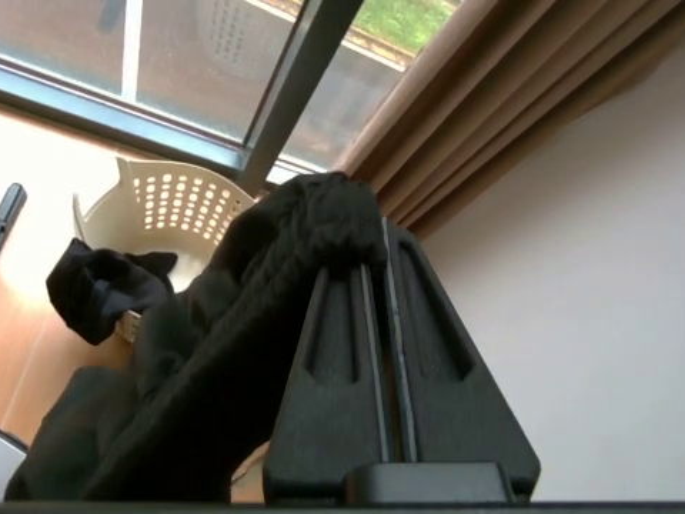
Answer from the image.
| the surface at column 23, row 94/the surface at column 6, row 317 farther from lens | the surface at column 23, row 94 |
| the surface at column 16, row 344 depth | 101.6 centimeters |
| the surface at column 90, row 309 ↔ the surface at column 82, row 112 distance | 70.0 centimeters |
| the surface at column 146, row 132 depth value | 135.2 centimeters |
